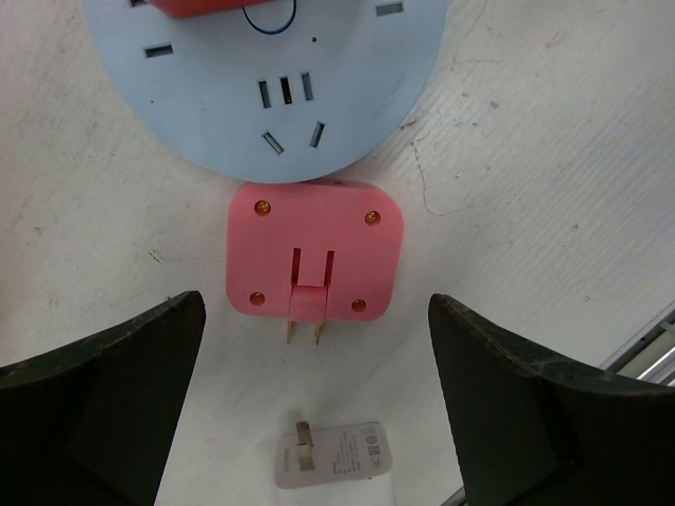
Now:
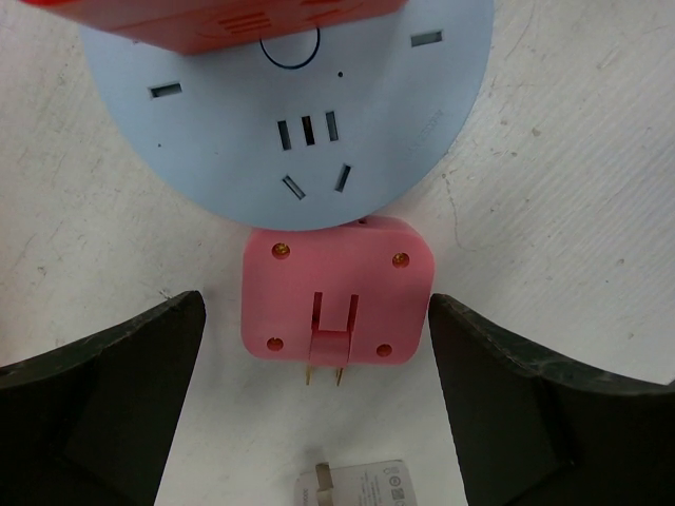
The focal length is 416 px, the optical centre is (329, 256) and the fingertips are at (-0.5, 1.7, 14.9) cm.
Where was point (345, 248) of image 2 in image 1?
[322, 206]
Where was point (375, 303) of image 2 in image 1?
[350, 259]
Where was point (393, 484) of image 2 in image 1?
[370, 442]
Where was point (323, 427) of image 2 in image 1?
[304, 388]
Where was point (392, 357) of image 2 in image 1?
[367, 313]
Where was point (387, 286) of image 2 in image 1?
[360, 243]
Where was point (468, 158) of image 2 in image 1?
[434, 128]
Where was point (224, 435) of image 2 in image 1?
[209, 396]
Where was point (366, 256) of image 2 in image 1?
[341, 214]
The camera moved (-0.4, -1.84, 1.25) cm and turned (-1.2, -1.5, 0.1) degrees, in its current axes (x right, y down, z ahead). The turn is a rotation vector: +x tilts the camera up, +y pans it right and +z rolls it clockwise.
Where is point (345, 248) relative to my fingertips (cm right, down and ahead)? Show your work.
Same point in image 1: (322, 206)
Lens distortion: small
Without the rotation = (322, 206) rotated by (1.2, 1.5, -0.1) degrees = (333, 197)
Parallax in y = 197 - 248 = -51 px
Pixels from centre = 197 - 256 = -59 px
Depth = (focal length * move down - pixels from centre * move ahead) / parallax = (416 * (-1.84) - (-59) * 1.25) / (-51) = (-765.44 - (-73.75)) / (-51) = -691.69 / (-51) = 13.6 cm
Right of the camera = (x - centre x) * depth / focal length = (345 - 329) * 13.6 / 416 = 0.5 cm
Down from the camera = (y - centre y) * depth / focal length = (248 - 256) * 13.6 / 416 = -0.3 cm
From the fingertips = (right, down, depth) - fingertips = (0.5, -0.3, 13.6) - (-0.5, 1.7, 14.9) = (1.0, -2.0, -1.3) cm
Is that point where the fingertips would close? no
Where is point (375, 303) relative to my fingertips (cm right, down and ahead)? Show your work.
Same point in image 1: (350, 259)
Lens distortion: small
Without the rotation = (350, 259) rotated by (1.2, 1.5, -0.1) degrees = (361, 250)
Parallax in y = 250 - 303 = -53 px
Pixels from centre = 250 - 256 = -6 px
Depth = (focal length * move down - pixels from centre * move ahead) / parallax = (416 * (-1.84) - (-6) * 1.25) / (-53) = (-765.44 - (-7.5)) / (-53) = -757.94 / (-53) = 14.3 cm
Right of the camera = (x - centre x) * depth / focal length = (375 - 329) * 14.3 / 416 = 1.6 cm
Down from the camera = (y - centre y) * depth / focal length = (303 - 256) * 14.3 / 416 = 1.6 cm
From the fingertips = (right, down, depth) - fingertips = (1.6, 1.6, 14.3) - (-0.5, 1.7, 14.9) = (2.1, -0.1, -0.6) cm
Is that point where the fingertips would close? maybe
